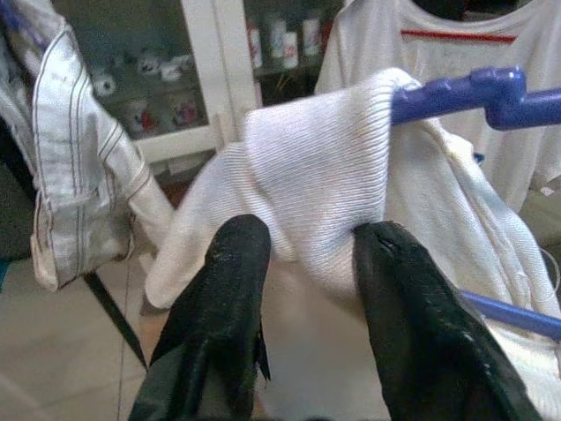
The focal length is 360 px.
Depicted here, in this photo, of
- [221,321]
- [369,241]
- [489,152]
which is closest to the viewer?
[221,321]

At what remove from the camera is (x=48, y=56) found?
325 millimetres

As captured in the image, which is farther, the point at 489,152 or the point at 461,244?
the point at 489,152

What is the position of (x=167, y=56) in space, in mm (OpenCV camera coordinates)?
(-278, -378, 876)

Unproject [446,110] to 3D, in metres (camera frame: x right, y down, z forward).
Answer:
(0.038, -0.023, 0.081)

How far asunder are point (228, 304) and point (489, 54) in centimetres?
55.8

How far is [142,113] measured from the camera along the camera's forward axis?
947 mm

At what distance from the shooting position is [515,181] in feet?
1.79

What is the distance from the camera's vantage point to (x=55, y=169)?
35.5cm

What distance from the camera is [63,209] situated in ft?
1.26

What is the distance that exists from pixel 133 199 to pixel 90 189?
0.04m

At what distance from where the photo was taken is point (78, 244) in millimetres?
426

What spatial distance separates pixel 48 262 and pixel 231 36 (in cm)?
61.9

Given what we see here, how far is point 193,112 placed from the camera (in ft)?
3.17

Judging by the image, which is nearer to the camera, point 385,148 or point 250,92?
point 385,148

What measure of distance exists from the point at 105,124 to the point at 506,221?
35.9 centimetres

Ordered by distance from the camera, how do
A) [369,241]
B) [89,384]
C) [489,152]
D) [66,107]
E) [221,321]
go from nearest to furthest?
[221,321]
[369,241]
[66,107]
[489,152]
[89,384]

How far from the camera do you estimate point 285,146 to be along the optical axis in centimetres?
9.9

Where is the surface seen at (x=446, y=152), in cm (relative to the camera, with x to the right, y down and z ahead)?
(4.6, -1.6, 9.9)

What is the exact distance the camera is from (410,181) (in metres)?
0.10

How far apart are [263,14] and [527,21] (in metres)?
0.61

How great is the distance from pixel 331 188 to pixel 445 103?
0.110 ft

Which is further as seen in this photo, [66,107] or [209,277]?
[66,107]
